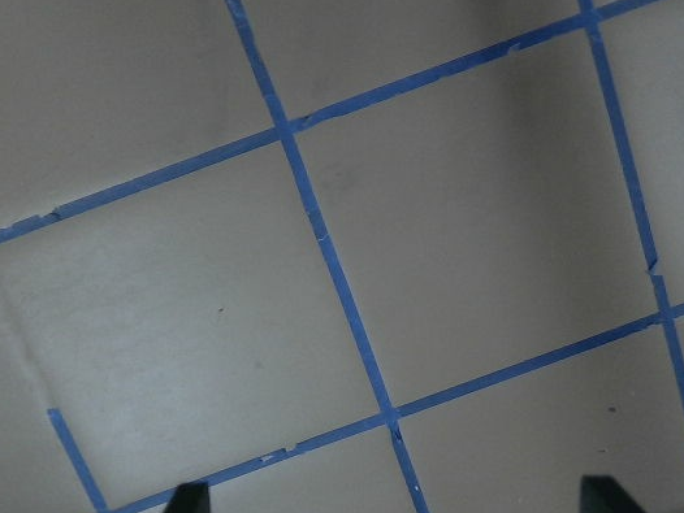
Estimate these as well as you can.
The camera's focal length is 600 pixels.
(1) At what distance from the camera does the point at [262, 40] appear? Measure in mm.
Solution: 434 mm
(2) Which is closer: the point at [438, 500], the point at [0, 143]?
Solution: The point at [0, 143]
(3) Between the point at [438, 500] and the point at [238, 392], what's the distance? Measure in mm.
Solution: 192 mm
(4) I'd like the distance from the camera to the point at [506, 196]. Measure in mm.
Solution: 462 mm
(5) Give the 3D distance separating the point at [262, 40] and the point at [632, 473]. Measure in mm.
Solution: 461 mm
